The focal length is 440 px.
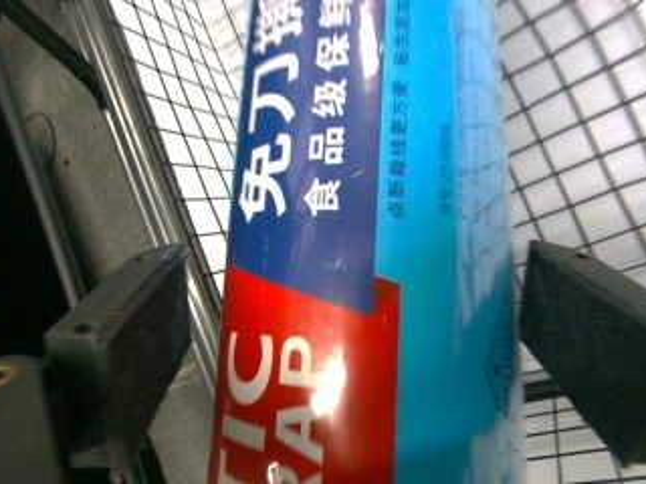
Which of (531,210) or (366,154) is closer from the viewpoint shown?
(366,154)

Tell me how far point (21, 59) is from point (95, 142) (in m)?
0.40

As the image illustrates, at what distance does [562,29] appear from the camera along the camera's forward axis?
16.1 cm

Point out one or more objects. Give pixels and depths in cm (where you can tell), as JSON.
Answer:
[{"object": "wire basket", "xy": [608, 160]}, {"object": "cling-wrap box", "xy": [366, 251], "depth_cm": 7.5}]

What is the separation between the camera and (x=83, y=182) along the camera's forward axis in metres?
1.17

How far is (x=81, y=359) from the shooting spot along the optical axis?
0.204ft

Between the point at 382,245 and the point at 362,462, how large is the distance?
0.04m

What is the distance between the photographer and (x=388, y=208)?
7.6 centimetres

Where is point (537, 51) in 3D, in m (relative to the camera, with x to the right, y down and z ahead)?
(0.080, -0.071, 0.165)

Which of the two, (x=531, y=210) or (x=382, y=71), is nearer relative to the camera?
(x=382, y=71)

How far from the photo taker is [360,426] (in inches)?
2.78

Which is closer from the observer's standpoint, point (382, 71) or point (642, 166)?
point (382, 71)

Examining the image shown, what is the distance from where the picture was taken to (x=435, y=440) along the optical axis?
71mm

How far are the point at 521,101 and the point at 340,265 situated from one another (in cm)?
13.1

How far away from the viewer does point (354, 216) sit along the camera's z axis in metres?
0.08

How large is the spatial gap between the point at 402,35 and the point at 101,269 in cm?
125.5

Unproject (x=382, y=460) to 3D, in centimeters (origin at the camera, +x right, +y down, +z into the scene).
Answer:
(0.9, 3.5, 7.0)

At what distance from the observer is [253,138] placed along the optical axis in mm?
87
